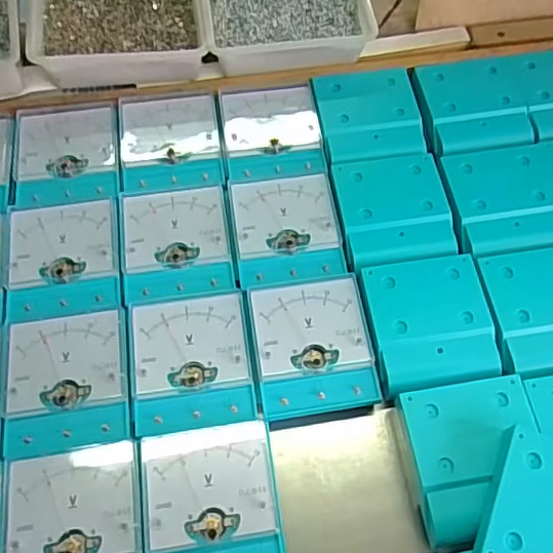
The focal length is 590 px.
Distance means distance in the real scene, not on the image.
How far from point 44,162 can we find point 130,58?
0.434 feet

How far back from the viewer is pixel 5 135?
0.597 meters

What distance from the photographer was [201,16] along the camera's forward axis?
1.945 ft

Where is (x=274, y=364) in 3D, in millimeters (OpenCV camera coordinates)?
(-2, 73, 494)

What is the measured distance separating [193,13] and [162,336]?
33.6 centimetres

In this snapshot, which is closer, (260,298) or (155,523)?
(155,523)

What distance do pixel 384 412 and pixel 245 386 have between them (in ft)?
0.415

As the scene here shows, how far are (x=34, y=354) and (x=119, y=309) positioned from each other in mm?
77

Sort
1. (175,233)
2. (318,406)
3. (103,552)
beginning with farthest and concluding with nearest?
(175,233) → (318,406) → (103,552)

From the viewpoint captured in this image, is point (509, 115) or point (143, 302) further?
point (509, 115)

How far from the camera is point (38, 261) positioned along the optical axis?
0.535 m

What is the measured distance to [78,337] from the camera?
50.5cm

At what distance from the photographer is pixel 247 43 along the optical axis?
587mm

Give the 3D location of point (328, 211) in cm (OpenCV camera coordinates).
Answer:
(4.9, -6.0, 55.3)

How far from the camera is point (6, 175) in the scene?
577 millimetres

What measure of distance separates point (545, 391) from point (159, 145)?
1.363 feet

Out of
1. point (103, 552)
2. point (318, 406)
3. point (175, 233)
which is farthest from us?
point (175, 233)

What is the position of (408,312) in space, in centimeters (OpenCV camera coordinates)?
(11.3, 3.1, 50.6)

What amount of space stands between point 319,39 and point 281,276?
0.820 feet

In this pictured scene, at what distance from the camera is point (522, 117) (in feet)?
1.948

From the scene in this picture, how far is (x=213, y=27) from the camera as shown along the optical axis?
591mm

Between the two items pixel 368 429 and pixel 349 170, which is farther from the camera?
pixel 349 170

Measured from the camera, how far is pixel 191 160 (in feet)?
1.921
